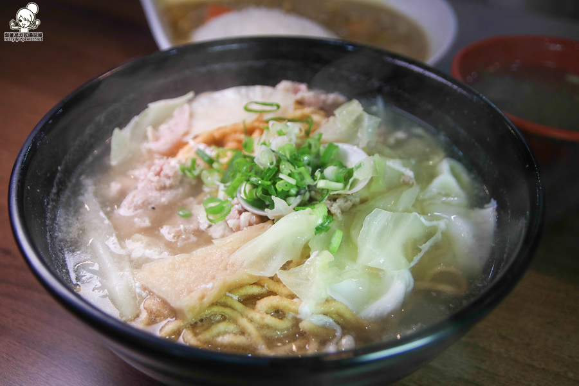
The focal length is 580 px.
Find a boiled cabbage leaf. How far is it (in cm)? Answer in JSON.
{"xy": [278, 244], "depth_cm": 21.9}
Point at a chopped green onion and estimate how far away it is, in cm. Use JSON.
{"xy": [264, 104], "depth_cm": 28.4}
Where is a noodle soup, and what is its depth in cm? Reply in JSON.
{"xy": [276, 222], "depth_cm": 22.5}
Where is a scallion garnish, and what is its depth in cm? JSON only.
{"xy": [273, 170], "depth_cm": 24.1}
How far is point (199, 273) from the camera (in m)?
0.215
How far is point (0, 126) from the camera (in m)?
0.322
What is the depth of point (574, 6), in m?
0.570
